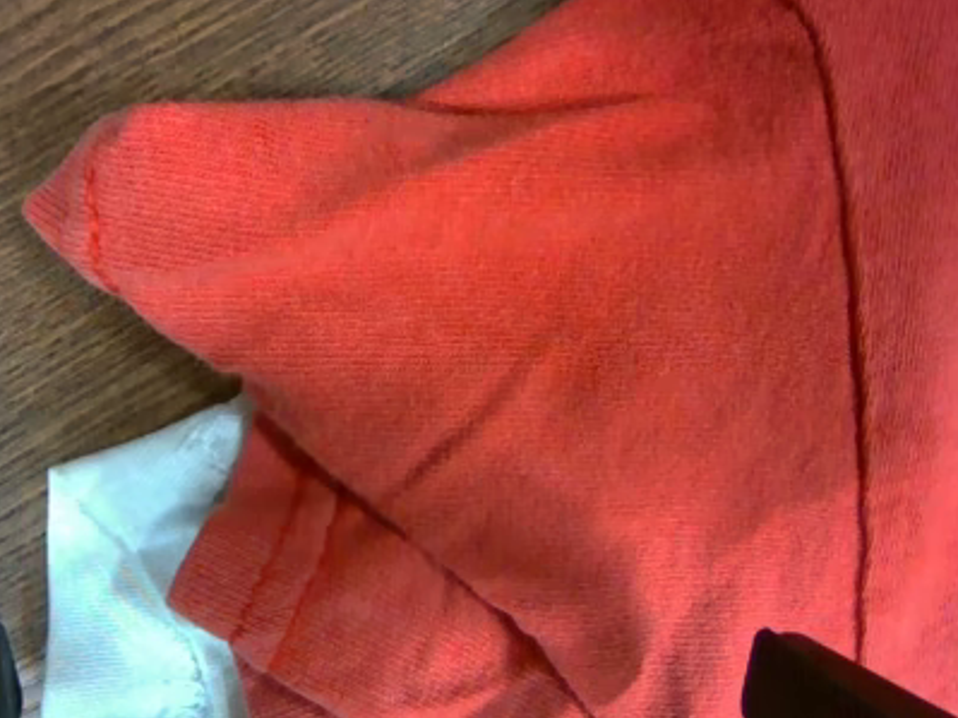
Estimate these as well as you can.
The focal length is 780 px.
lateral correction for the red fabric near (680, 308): Right
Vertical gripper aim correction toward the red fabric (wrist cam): Up
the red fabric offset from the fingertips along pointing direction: 1.2 inches
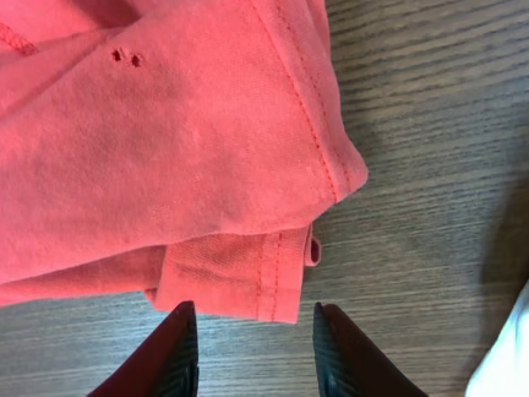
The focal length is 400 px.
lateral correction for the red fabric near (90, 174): Left
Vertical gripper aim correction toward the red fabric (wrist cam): Up
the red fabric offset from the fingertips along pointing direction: 1.8 inches
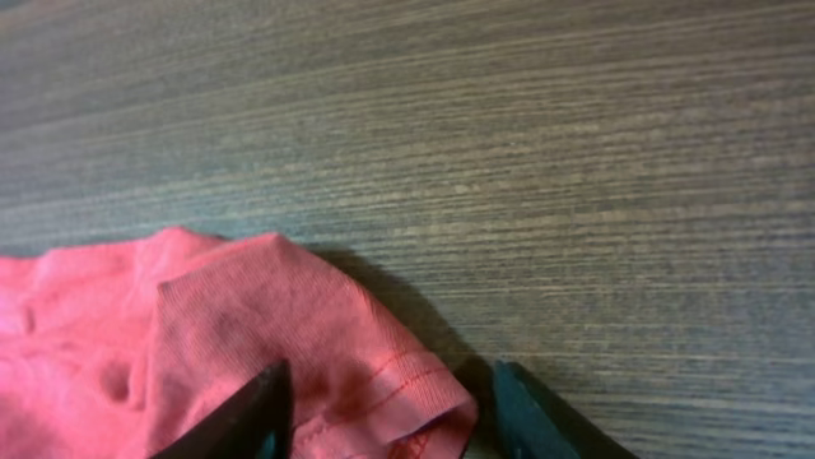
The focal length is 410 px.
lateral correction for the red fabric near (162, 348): Left
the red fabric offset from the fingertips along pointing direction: 0.4 inches
